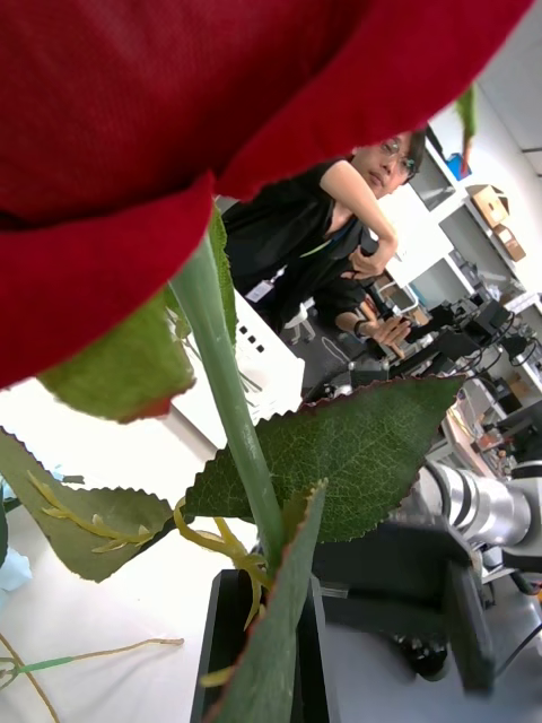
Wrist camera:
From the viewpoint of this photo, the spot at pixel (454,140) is 4.8 m away.
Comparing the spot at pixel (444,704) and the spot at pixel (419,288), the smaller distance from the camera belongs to the spot at pixel (444,704).
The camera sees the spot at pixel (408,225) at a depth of 2.8 m.
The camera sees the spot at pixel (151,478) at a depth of 0.6 m.
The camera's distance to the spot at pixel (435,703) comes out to 2.1 m.
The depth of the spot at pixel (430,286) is 5.5 m.
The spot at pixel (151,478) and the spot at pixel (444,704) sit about 2.5 m from each other.
